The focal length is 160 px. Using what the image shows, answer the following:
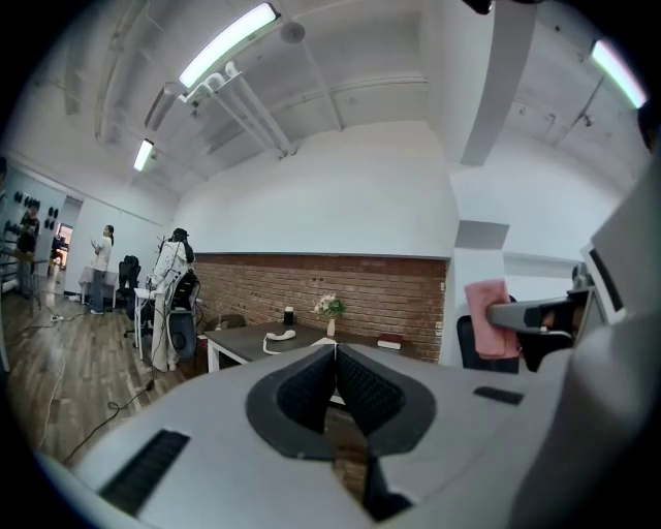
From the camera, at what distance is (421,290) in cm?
115.3

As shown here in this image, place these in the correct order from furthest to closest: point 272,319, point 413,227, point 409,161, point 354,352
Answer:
point 272,319 → point 409,161 → point 413,227 → point 354,352

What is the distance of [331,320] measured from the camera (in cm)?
120.1

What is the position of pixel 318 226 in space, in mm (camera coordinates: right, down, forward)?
(-131, -361, 1419)

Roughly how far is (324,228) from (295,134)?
63.23 inches

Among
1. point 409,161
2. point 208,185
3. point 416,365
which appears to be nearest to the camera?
point 416,365

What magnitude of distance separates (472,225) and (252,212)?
2223 mm

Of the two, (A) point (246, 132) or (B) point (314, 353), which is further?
(A) point (246, 132)

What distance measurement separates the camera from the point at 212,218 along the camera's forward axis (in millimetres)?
2170

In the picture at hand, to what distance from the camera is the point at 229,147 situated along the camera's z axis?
1927mm

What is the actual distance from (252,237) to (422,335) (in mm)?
1988

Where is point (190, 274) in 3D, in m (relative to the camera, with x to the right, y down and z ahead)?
(-1.320, 0.082, 1.151)

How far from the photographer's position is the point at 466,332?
2.344 ft

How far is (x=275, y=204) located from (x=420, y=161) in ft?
5.258

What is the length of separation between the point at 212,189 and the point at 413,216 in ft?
11.346

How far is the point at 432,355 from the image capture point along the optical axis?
1.016 metres

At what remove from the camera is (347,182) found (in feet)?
4.634

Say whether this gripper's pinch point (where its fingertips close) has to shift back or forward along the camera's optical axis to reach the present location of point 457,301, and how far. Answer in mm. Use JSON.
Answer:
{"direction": "forward", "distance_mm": 772}

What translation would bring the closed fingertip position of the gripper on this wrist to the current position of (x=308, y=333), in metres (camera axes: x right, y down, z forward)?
(-0.202, 0.487, 1.065)

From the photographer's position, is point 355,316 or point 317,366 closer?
point 317,366

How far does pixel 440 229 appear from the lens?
1064mm

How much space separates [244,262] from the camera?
1866 millimetres

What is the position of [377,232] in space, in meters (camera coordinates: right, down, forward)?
(0.365, -0.266, 1.228)

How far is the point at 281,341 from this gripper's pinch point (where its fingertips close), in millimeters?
949

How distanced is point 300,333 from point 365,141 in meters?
2.044

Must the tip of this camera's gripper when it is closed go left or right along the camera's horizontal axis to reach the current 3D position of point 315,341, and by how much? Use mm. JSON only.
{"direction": "left", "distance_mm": 124}

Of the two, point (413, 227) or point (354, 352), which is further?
point (413, 227)
